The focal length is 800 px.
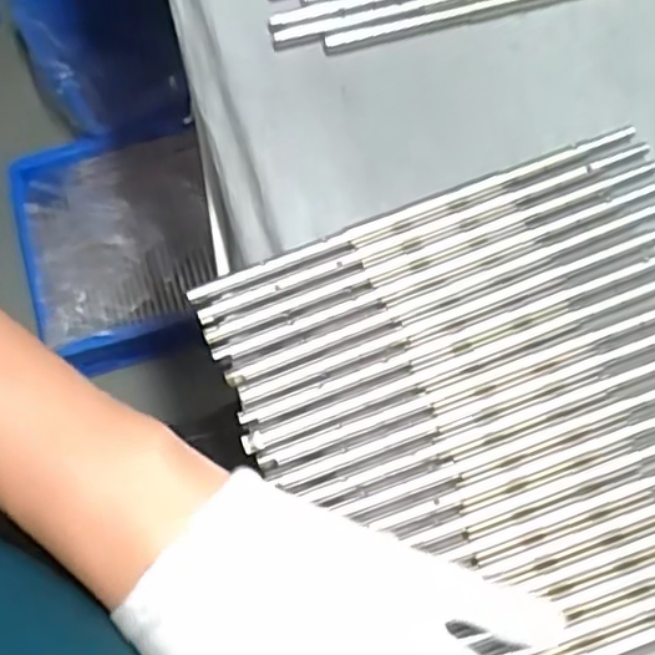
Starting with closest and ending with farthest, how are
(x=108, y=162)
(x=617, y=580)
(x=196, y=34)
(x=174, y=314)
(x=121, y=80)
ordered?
1. (x=617, y=580)
2. (x=196, y=34)
3. (x=174, y=314)
4. (x=108, y=162)
5. (x=121, y=80)

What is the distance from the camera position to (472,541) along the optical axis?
11.87 inches

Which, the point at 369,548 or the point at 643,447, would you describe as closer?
the point at 369,548

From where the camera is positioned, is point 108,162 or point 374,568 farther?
point 108,162

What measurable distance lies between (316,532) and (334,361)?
0.287 ft

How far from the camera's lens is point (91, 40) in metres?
1.220

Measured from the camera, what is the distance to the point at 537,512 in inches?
11.97

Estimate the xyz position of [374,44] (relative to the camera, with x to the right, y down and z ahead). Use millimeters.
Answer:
(23, -138, 396)

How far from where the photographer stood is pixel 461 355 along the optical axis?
32.9 cm

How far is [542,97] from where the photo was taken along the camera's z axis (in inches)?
14.70

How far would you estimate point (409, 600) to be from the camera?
0.265 m

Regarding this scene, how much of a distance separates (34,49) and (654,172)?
102.7 cm

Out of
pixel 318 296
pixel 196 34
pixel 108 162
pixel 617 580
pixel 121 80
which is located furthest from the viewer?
pixel 121 80

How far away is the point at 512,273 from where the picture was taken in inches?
13.43

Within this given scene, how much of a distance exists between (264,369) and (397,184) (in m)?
0.103

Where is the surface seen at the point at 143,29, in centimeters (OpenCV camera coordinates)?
(-27.4, -44.5, 122.8)

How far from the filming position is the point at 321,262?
13.64 inches

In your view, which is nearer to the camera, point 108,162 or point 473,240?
point 473,240

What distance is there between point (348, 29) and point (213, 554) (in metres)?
0.265

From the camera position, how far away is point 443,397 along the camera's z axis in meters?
0.324

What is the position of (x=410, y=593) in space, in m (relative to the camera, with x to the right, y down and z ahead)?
(0.028, 0.089, 0.266)

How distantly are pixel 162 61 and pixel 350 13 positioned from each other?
3.067 ft

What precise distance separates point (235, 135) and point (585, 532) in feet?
0.765
